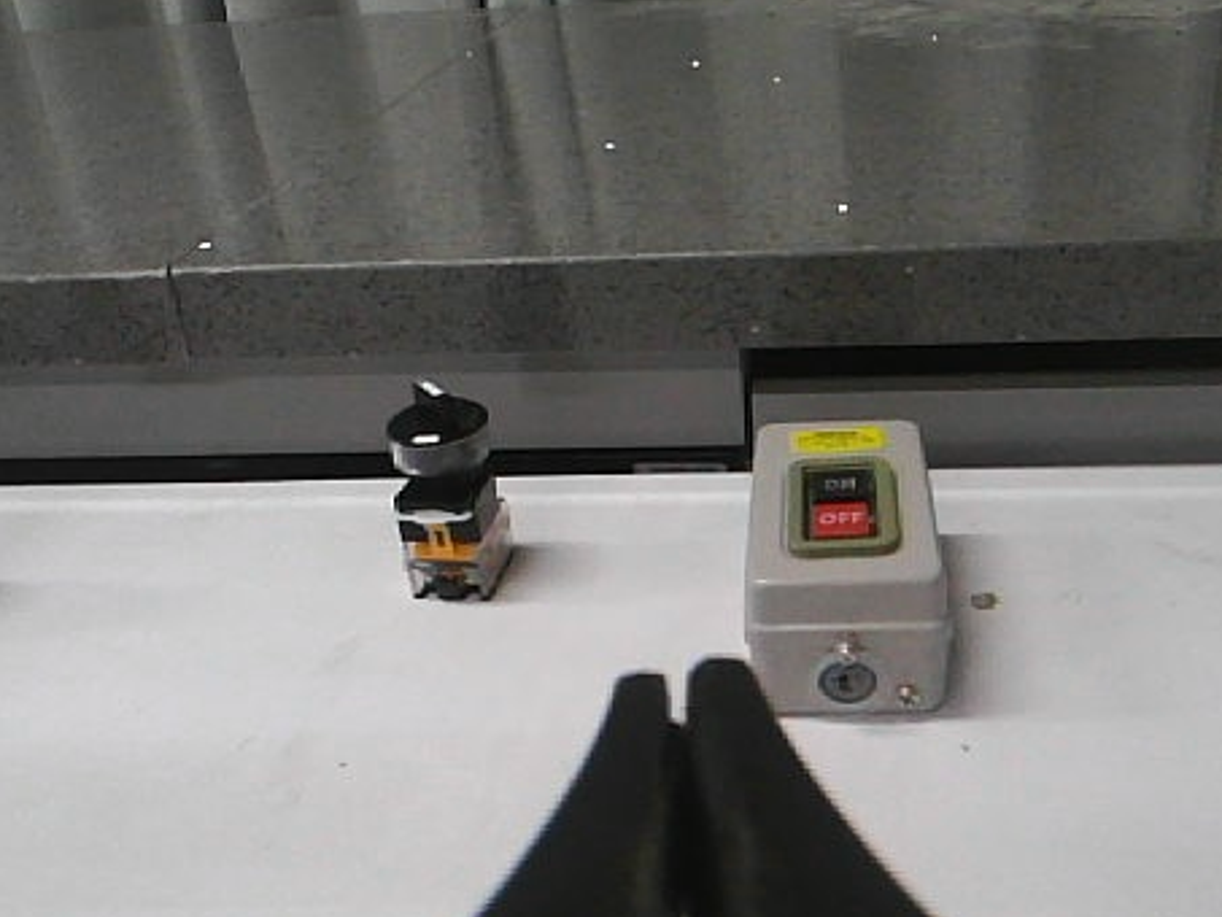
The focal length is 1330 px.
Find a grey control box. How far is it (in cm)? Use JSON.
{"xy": [851, 637], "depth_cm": 38.1}
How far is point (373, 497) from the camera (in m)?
0.545
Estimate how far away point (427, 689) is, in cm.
42.7
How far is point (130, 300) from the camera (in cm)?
52.6
